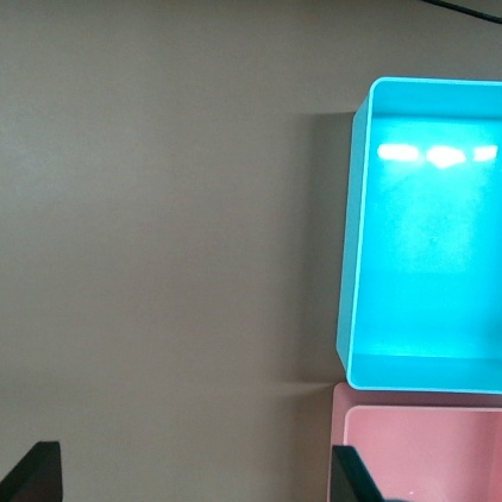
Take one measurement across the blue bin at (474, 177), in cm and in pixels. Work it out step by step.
True size: about 32.4 cm
Edge pixels: (460, 390), (483, 81)
Apparent size = sqrt((483 - 460)^2 + (390 - 81)^2) = 310 px
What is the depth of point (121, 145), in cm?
55.5
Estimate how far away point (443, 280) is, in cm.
57.7
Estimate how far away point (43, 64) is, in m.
0.542
